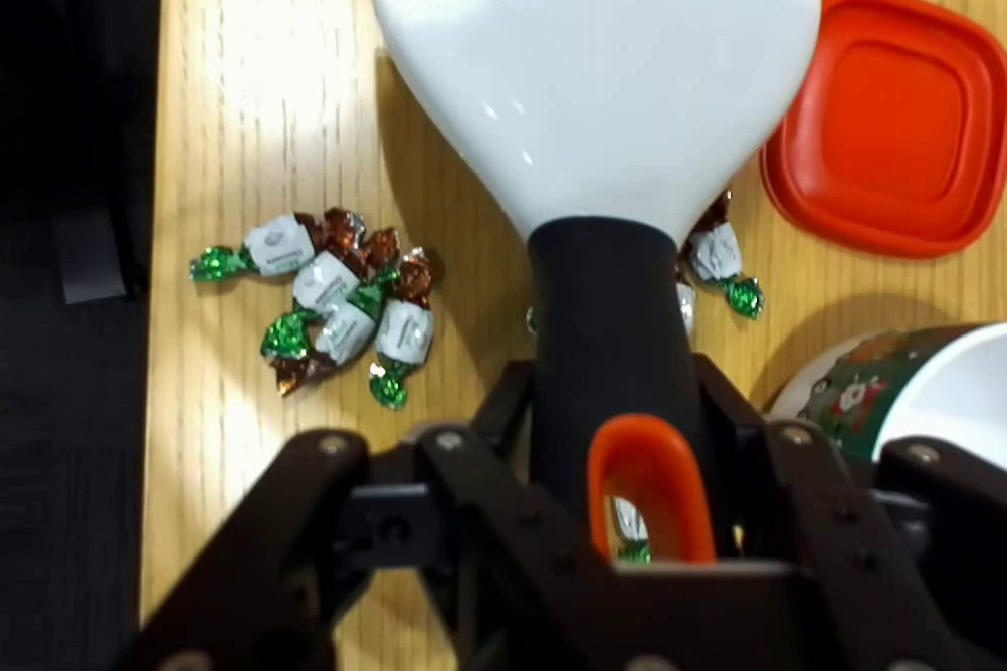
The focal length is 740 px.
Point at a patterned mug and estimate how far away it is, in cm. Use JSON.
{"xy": [862, 389], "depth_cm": 24.8}
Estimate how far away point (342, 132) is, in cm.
29.2
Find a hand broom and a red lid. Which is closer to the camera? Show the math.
Hand broom: pixel (601, 77), depth: about 18.9 cm
Red lid: pixel (897, 123), depth: about 32.6 cm
Depths: 18.9 < 32.6
Closer to the camera: hand broom
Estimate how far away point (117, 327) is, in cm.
98.2
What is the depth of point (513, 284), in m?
0.306
